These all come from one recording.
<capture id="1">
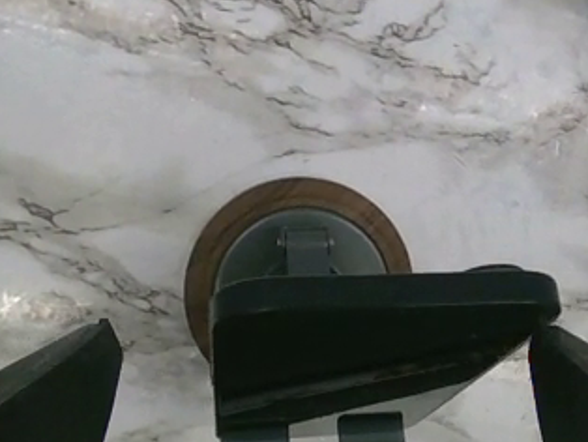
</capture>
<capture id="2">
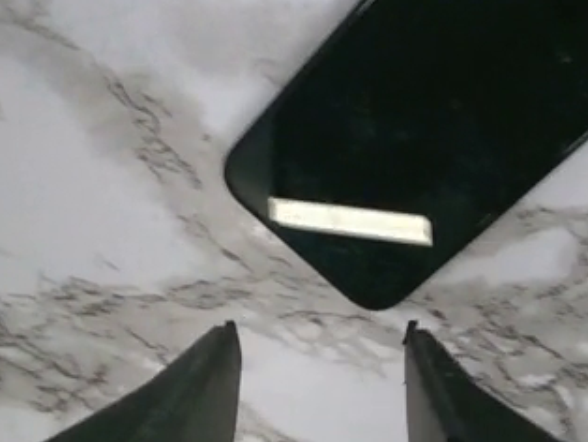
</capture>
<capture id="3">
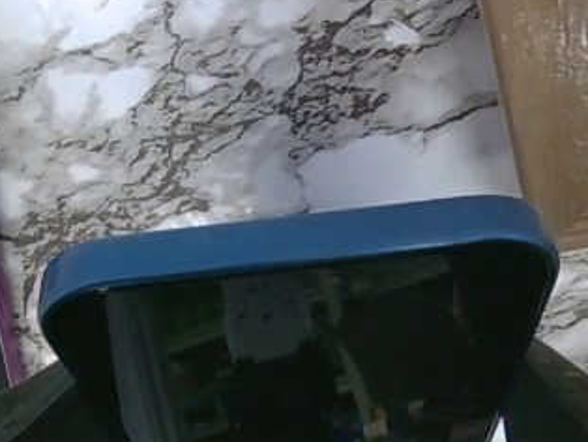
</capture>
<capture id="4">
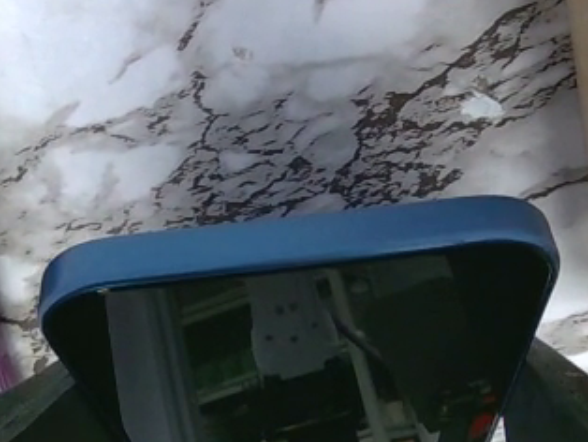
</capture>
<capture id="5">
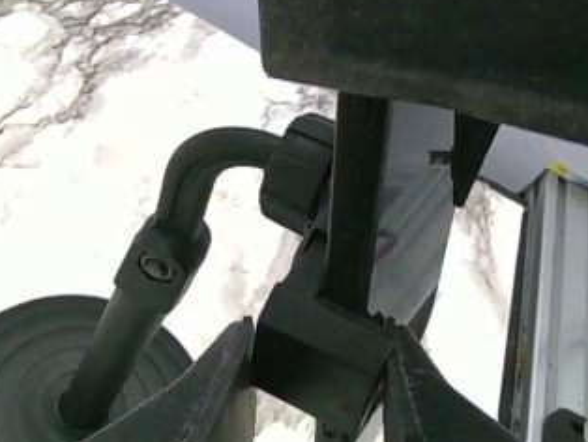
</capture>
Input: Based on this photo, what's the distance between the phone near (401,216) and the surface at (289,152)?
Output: 0.026 metres.
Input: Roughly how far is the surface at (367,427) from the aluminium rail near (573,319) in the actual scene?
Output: 0.375 metres.
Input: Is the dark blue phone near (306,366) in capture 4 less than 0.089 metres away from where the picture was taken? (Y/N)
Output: N.
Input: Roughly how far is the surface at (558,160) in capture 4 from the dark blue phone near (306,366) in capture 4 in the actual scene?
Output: 0.068 metres.
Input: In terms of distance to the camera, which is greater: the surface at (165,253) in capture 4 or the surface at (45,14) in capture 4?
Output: The surface at (45,14) in capture 4.
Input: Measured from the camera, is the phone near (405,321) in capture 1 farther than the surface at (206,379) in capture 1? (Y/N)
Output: N.
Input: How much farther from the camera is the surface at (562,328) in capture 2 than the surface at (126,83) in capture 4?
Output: 0.087 metres.
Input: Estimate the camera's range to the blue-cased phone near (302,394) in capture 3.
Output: 0.121 metres.
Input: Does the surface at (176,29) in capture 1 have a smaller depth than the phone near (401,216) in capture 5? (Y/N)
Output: N.
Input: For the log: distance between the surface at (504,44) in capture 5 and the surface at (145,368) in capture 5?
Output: 0.283 metres.
